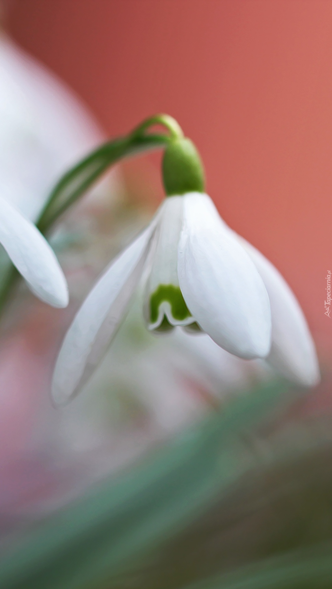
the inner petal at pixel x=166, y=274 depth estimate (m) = 0.079
